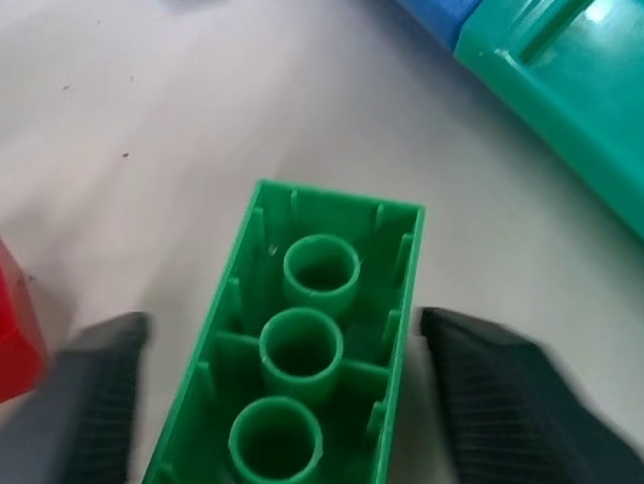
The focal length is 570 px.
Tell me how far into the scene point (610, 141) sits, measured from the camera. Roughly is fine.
10 cm.

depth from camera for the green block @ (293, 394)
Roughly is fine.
8 cm.

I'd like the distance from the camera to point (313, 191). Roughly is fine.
10 cm.

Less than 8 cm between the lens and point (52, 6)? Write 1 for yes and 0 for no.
0

